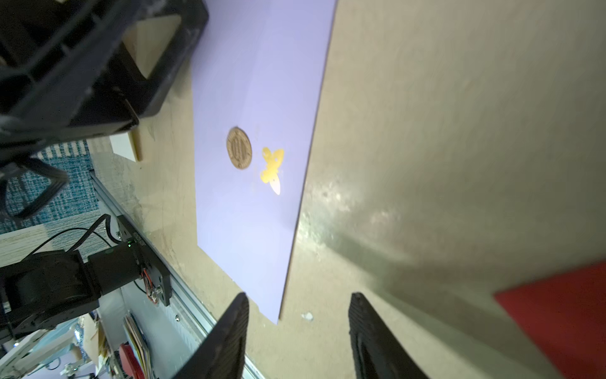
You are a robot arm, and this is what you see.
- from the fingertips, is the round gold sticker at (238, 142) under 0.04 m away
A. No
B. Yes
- A
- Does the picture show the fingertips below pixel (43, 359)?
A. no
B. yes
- A
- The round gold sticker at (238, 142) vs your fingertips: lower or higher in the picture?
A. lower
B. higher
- B
